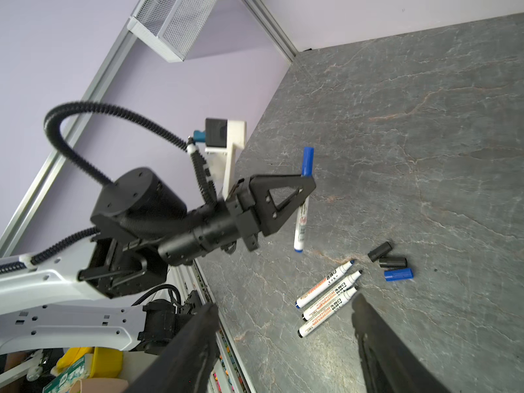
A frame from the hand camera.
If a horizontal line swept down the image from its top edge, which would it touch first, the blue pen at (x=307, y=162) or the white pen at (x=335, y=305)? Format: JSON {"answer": "the blue pen"}
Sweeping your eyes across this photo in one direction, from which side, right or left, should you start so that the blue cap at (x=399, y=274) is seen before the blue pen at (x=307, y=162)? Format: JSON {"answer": "right"}
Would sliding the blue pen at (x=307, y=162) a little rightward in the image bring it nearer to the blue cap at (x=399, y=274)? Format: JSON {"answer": "yes"}
